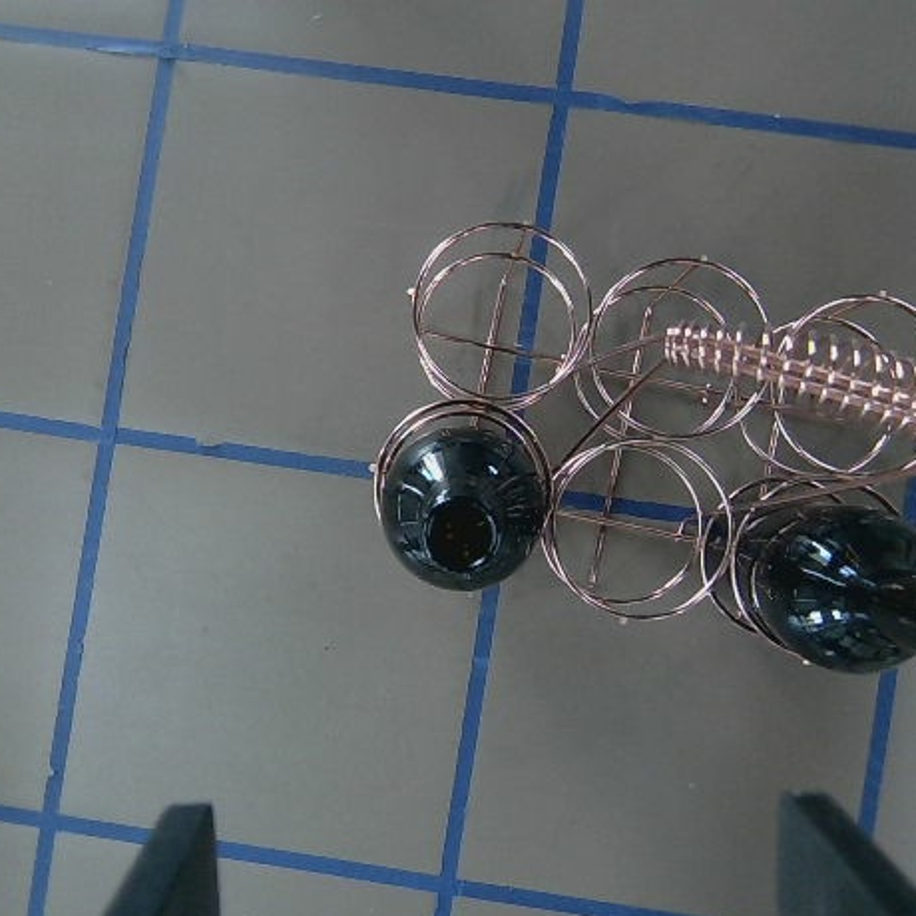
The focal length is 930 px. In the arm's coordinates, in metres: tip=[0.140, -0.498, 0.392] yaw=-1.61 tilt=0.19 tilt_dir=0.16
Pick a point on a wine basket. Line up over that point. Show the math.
Wine basket: at (817, 373)
Going straight down, the gripper lands at: (470, 620)
Error right in the picture ≈ 0.087 m
Error up in the picture ≈ 0.086 m
Picture right, in the arm's axes = (cos(yaw), sin(yaw)) = (cos(-1.61), sin(-1.61)) = (-0.039, -0.999)
Picture up, in the arm's axes = (-sin(yaw), cos(yaw)) = (0.999, -0.039)
Move = error right × picture right + error up × picture up = 0.087 × (-0.039, -0.999) + 0.086 × (0.999, -0.039) = (0.083, -0.090) m
Goal = tip + move = (0.140, -0.498) + (0.083, -0.090) = (0.223, -0.588) m
Distance to move = √(0.083² + (-0.090)²) = 0.122 m
Already lined up (within 0.02 m)? 0.122 ≥ 0.02, so no
